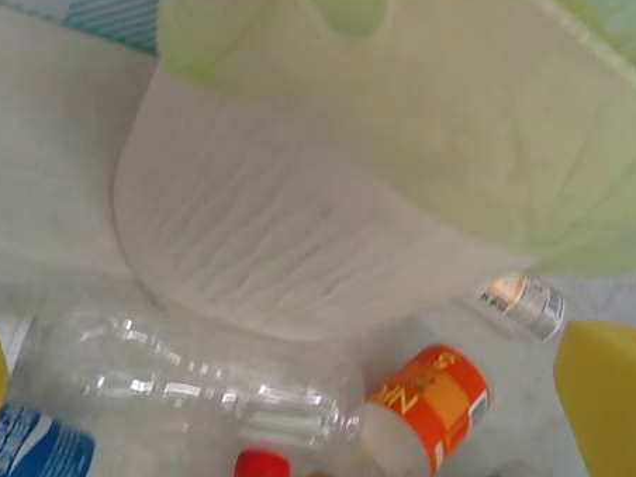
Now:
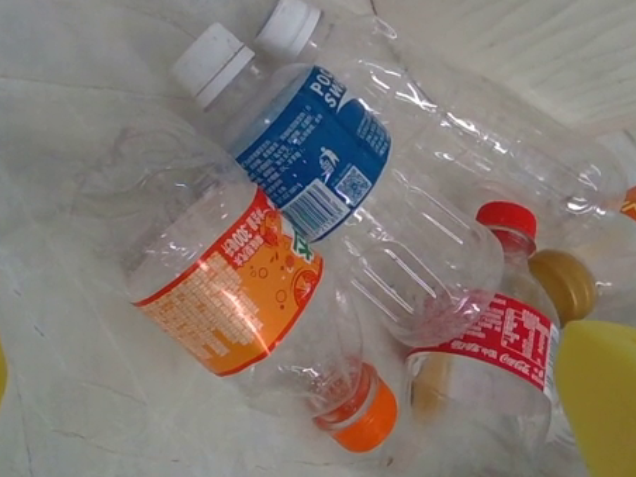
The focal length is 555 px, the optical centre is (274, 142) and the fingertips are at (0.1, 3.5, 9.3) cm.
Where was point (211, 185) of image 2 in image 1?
out of view
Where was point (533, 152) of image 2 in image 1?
[269, 393]
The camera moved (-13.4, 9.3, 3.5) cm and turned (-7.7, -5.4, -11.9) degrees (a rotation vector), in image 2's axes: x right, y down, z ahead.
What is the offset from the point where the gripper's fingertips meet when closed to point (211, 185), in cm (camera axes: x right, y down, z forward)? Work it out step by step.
Same point in image 1: out of view, so can't triangulate
Depth ≈ 17.9 cm
Right of the camera = (x - centre x) × depth / focal length = (211 - 274) × 17.9 / 555 = -2.0 cm
Down from the camera = (y - centre y) × depth / focal length = (185 - 142) × 17.9 / 555 = 1.4 cm
Offset = (right, down, depth) - fingertips = (-2.0, 1.4, 17.9) - (0.1, 3.5, 9.3) = (-2.1, -2.1, 8.6) cm
If I closed now, would that point be between the fingertips? no
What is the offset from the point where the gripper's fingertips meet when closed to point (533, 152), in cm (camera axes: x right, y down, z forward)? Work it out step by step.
Same point in image 1: (269, 393)
Lens distortion: small
Corrected for the turn = (269, 393) rotated by (7.7, 5.4, 11.9) degrees = (278, 307)
Parallax in x = 278 - 533 = -255 px
Pixels from centre = 278 - 274 = 4 px
Depth = (focal length × move right - pixels from centre × move ahead) / parallax = (555 × (-13.4) - 4 × 3.5) / (-255) = (-7437 - 14) / (-255) = -7451 / (-255) = 29.2 cm
Right of the camera ≈ 13.8 cm
Down from the camera ≈ 0.5 cm
Offset = (right, down, depth) - fingertips = (13.8, 0.5, 29.2) - (0.1, 3.5, 9.3) = (13.7, -3.0, 19.9) cm
If I closed now, would that point be between the fingertips? no
